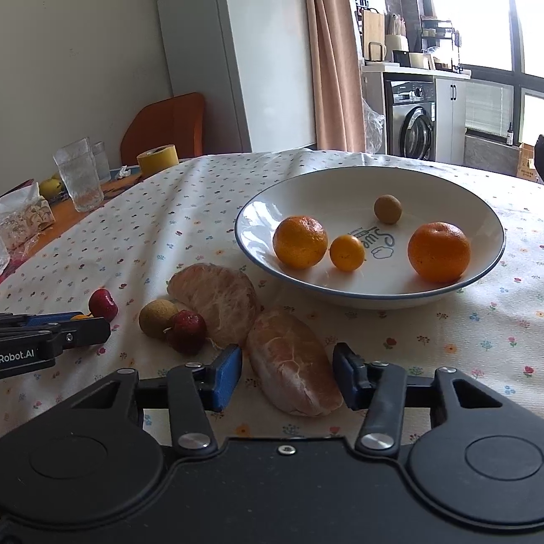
### Which way should the longan slide to reach the farther side edge of the photo, left or right?
left

### Looking at a transparency of this image from its reverse side, is the longan to the left or right?
left

